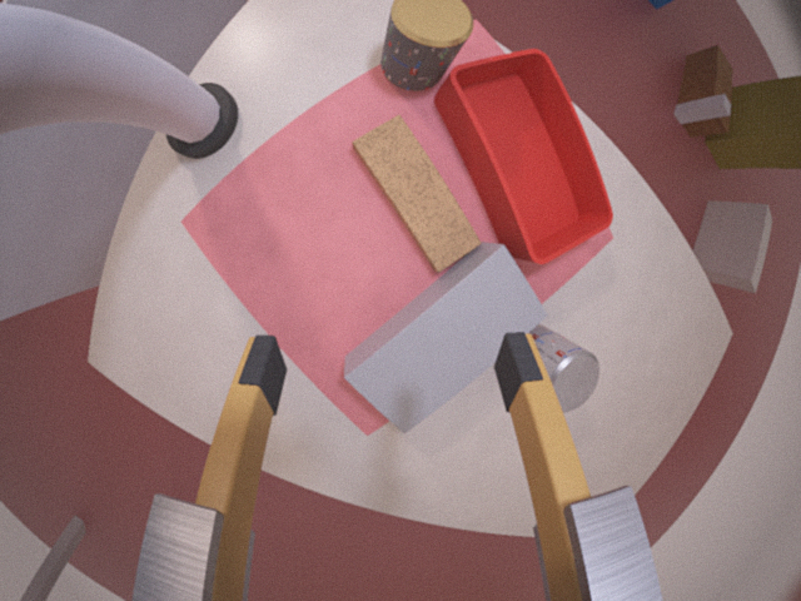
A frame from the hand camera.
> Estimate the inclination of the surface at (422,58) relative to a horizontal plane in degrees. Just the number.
90
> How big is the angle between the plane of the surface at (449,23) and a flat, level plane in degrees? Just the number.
0
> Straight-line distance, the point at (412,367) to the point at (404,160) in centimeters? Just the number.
21.0
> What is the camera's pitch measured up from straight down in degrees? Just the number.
15
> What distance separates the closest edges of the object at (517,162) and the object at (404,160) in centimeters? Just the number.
2.9
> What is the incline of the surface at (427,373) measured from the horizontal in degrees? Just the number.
0
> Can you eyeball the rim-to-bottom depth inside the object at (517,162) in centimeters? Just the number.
6.1
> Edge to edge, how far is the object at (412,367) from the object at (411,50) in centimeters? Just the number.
18.9
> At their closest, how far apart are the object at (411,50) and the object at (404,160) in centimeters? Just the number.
4.0
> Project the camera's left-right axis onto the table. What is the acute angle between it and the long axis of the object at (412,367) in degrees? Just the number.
39
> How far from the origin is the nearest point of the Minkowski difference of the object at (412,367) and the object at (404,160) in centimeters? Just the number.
0.5
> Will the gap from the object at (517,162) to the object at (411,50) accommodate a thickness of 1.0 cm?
no
